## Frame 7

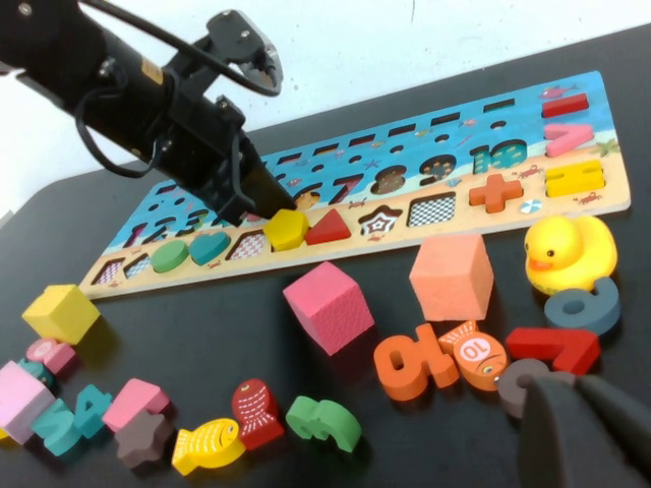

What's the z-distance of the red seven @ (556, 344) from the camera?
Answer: Close to 26.0 cm.
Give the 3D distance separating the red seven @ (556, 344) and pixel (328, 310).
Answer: I'd say 10.7 cm.
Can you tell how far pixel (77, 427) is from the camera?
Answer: Roughly 34.6 cm from the viewpoint.
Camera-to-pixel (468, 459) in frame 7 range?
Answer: Roughly 24.9 cm from the viewpoint.
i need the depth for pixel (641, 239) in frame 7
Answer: Looks like 30.1 cm.
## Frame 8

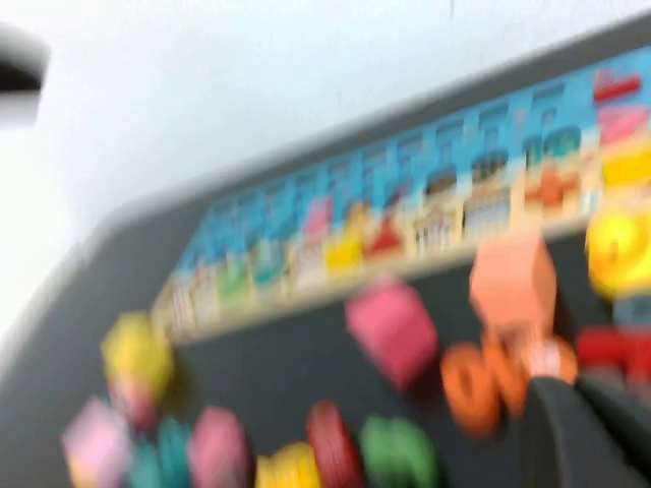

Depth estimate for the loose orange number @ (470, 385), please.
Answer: Roughly 29.0 cm from the viewpoint.
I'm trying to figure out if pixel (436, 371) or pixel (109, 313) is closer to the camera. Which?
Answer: Closer: pixel (436, 371)
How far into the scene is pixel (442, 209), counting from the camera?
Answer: I'd estimate 39.5 cm.
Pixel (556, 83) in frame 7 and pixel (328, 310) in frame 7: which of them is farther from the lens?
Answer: That's pixel (556, 83) in frame 7.
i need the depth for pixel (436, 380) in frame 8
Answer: 31.0 cm.
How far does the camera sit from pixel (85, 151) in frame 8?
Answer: It's about 72.1 cm away.
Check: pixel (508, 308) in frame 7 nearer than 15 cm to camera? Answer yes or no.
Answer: no
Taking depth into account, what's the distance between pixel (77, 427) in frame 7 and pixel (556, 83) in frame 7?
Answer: About 37.8 cm.
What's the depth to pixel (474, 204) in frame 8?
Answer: I'd say 38.1 cm.
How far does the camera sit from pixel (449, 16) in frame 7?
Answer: Looks like 49.1 cm.
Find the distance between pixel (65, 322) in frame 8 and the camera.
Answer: Close to 58.0 cm.
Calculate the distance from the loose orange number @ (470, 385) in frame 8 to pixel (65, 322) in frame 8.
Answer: Estimated: 42.2 cm.
